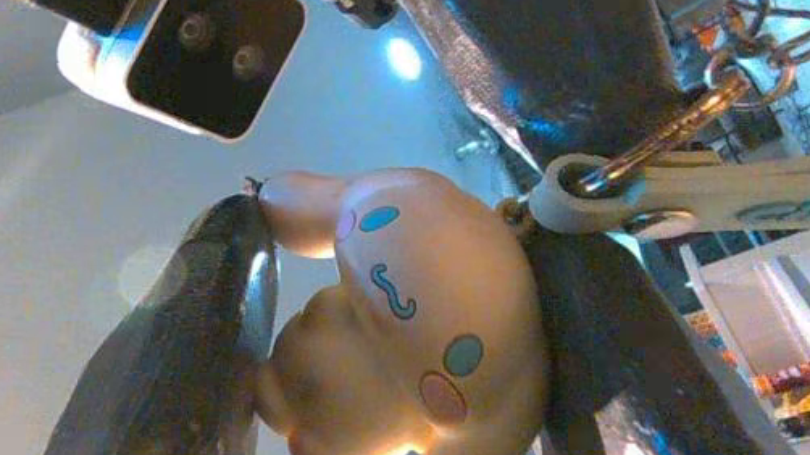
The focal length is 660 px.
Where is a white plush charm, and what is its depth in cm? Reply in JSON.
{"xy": [420, 354], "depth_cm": 7.1}
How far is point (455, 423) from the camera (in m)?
0.073
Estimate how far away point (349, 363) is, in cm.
7.7
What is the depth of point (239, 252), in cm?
7.5
